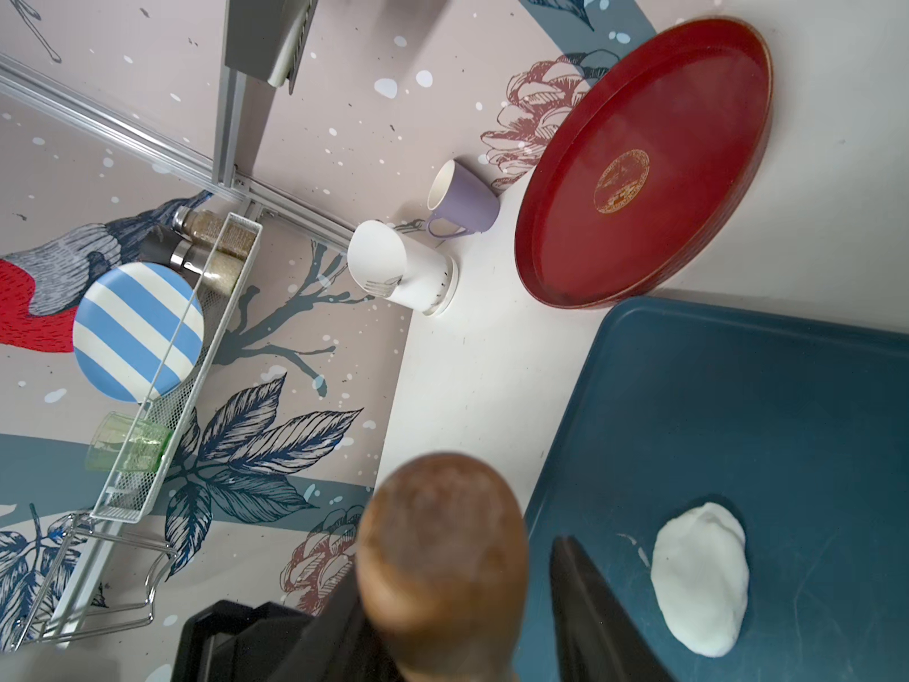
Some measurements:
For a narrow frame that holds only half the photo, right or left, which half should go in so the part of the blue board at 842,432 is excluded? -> Left.
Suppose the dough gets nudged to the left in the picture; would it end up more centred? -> Yes.
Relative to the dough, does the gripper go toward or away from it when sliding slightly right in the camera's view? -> Toward.
